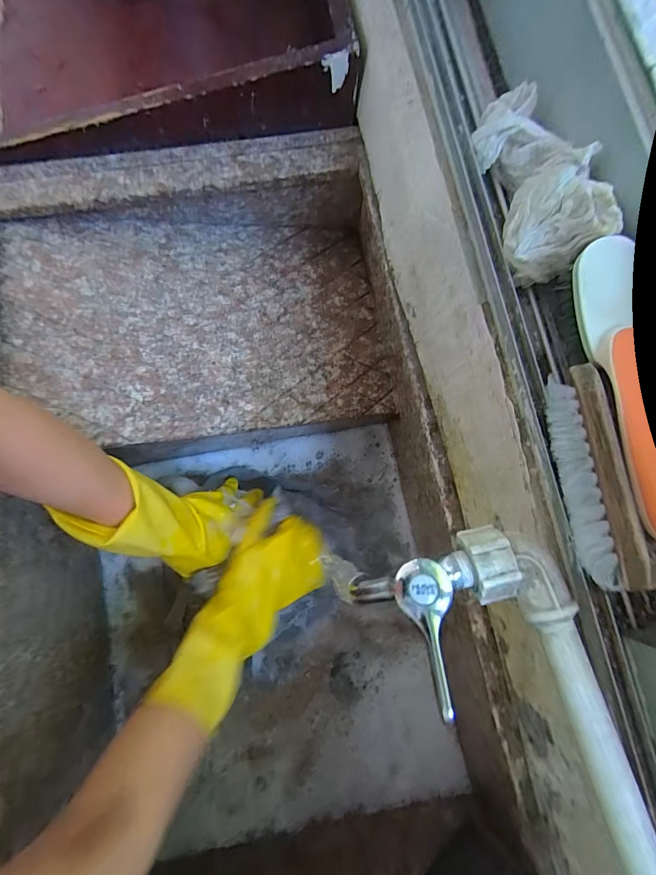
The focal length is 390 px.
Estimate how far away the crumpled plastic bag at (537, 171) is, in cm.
24.8
